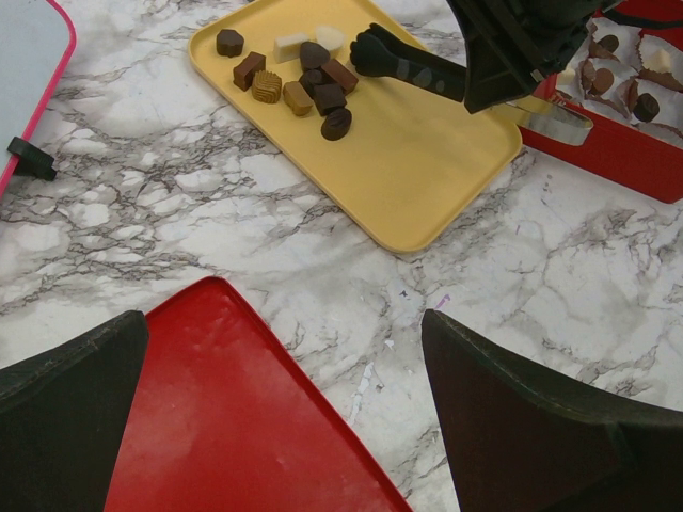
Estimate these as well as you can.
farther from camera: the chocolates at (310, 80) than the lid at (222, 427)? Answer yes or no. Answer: Yes.
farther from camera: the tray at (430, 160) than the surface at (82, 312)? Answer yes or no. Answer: Yes.
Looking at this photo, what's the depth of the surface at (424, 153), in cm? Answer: Around 47.0 cm.
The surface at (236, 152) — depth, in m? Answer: Around 0.419 m.
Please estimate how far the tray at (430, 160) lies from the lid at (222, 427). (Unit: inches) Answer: Around 12.3 in.
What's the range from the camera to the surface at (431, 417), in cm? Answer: Around 36.8 cm.
